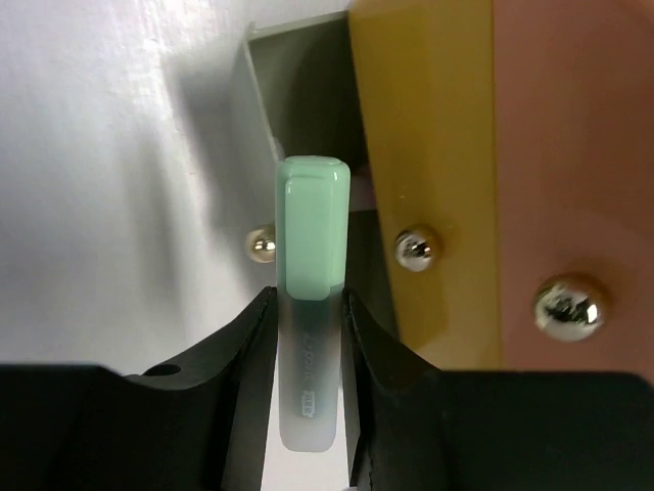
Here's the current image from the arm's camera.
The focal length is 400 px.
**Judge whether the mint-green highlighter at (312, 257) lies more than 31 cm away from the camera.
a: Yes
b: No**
b

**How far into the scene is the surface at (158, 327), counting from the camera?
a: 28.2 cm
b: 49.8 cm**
a

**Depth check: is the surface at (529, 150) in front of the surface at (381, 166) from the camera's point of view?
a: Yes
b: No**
a

